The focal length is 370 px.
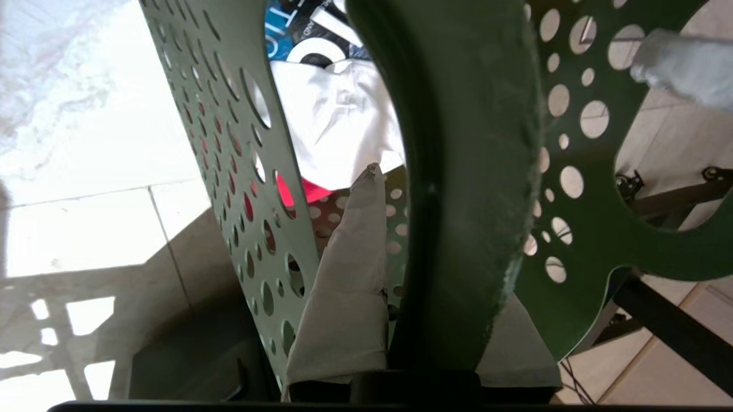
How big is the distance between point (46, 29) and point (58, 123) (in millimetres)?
91

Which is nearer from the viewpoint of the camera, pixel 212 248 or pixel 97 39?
pixel 97 39

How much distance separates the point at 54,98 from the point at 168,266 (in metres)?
0.246

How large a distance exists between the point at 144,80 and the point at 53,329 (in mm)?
364

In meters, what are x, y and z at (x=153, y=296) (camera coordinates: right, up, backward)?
(-0.304, -0.127, -0.527)

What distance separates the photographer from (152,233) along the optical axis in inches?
19.29

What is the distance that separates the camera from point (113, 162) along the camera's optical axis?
422 millimetres

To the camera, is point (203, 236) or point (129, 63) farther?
point (203, 236)

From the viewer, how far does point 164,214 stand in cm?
48.7

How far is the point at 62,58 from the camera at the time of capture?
1.142 feet

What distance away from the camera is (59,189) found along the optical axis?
411 mm

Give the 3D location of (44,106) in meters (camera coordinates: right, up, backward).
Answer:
(-0.316, 0.099, -0.363)

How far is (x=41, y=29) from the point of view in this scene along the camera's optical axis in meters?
0.330

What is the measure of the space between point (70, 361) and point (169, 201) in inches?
11.46

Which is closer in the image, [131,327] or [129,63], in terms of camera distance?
[129,63]

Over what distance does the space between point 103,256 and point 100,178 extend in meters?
0.112

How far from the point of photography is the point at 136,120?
1.336 ft

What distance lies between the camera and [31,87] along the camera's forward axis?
1.150 feet

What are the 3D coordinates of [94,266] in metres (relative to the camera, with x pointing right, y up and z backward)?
(-0.349, -0.076, -0.475)

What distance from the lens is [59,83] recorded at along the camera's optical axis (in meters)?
0.358

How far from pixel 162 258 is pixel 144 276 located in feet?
0.116
